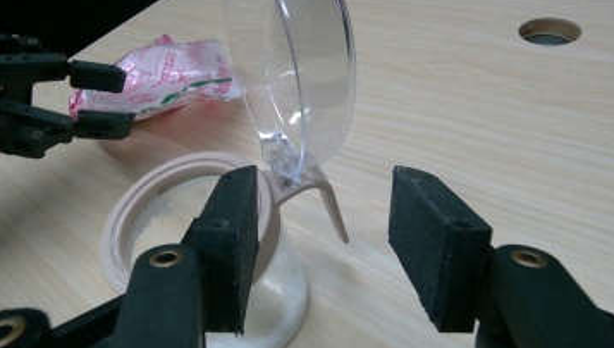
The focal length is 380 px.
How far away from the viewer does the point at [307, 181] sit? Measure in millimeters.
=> 168 mm.
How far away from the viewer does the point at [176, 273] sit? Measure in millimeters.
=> 63 mm.
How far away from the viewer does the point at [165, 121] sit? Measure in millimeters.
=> 369 mm.
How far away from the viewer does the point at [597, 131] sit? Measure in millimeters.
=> 267 mm.
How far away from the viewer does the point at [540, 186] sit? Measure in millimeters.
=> 246 mm.
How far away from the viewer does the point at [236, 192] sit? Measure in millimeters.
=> 87 mm.
